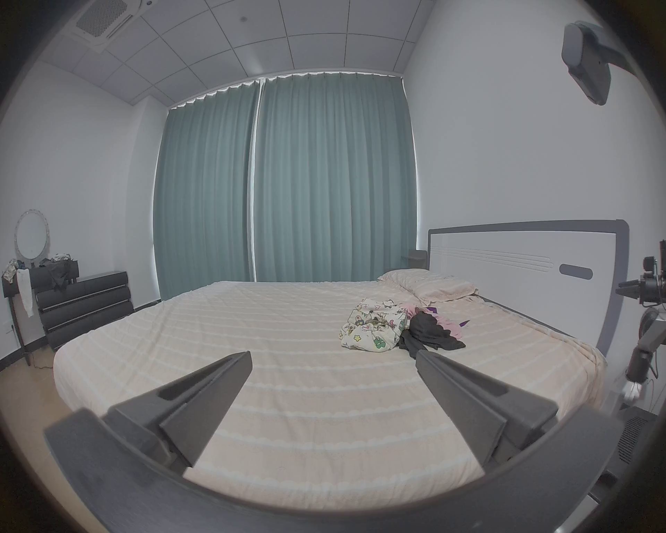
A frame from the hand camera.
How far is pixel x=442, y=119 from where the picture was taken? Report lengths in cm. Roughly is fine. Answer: 108 centimeters.
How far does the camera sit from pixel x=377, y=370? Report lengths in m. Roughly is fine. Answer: 0.45 meters.
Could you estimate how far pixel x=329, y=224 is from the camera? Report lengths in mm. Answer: 1833 millimeters.
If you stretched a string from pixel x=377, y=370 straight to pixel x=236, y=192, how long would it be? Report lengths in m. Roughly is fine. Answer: 2.09 meters.
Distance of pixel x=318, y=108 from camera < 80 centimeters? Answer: No.
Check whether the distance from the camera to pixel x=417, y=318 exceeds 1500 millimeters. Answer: No.
